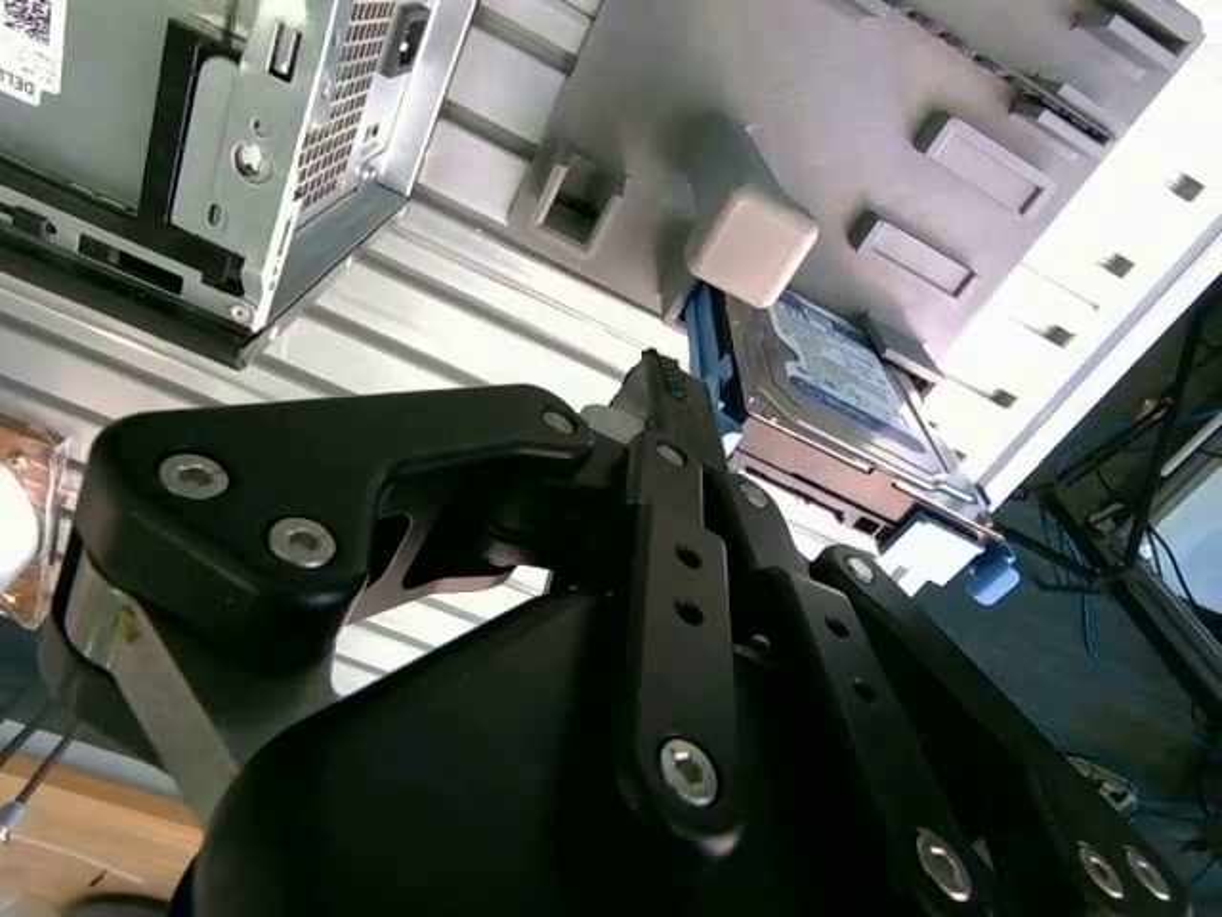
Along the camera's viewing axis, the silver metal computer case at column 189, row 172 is 18.1 cm out.
